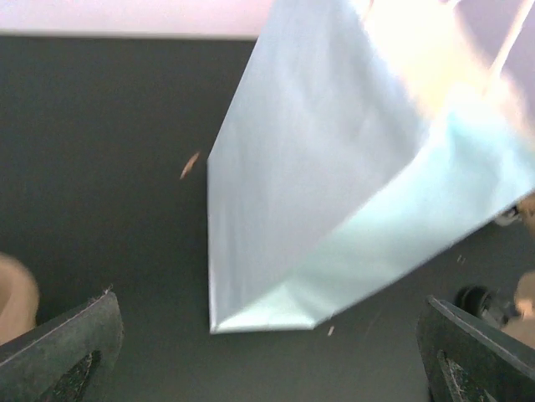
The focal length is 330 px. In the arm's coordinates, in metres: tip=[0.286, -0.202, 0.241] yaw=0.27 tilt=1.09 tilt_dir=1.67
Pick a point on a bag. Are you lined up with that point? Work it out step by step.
Bag: pixel (344, 182)
Where the gripper would land if it went straight down: (183, 391)
Gap right in the image ≈ 0.042 m
Gap up in the image ≈ 0.072 m
Image right, in the arm's axes = (cos(yaw), sin(yaw)) = (cos(0.27), sin(0.27)) = (0.964, 0.267)
Image up, in the arm's axes = (-sin(yaw), cos(yaw)) = (-0.267, 0.964)
Move = gap right × image right + gap up × image up = 0.042 × (0.964, 0.267) + 0.072 × (-0.267, 0.964) = (0.021, 0.081) m
Goal = tip + move = (0.286, -0.202) + (0.021, 0.081) = (0.307, -0.121) m
Distance to move = √(0.021² + 0.081²) = 0.084 m
Lined up (within 0.02 m)? 0.084 ≥ 0.02, so no
